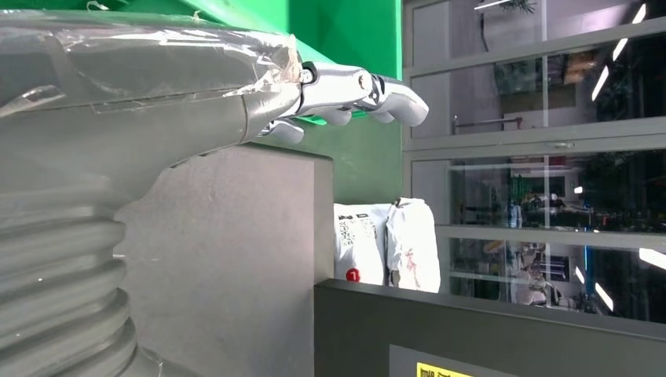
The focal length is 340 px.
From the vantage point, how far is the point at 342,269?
16.51 inches
